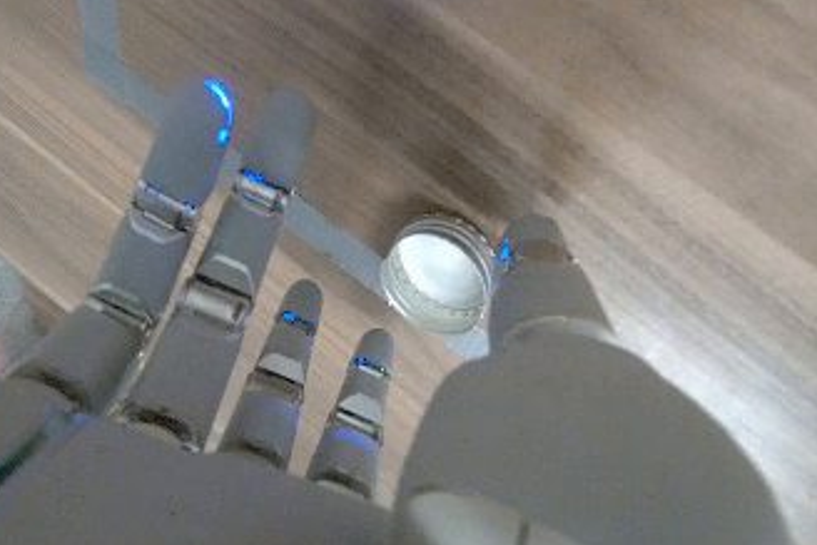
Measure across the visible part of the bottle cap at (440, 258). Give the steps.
Physical size ≈ 3.9 cm
Opposite edges: (425, 328), (450, 216)
Size in pixels = √((450 − 425)² + (328 − 216)²) = 115 px
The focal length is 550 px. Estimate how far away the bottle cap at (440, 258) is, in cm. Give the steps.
Distance from the camera = focal length × physical size ÷ size in pixels = 550 × 3.9 ÷ 115 = 18.7 cm
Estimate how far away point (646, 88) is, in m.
0.124
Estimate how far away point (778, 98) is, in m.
0.112
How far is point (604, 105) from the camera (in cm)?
13.1
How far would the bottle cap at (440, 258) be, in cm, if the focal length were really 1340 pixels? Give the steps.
Distance from the camera = focal length × physical size ÷ size in pixels = 1340 × 3.9 ÷ 115 = 45.4 cm
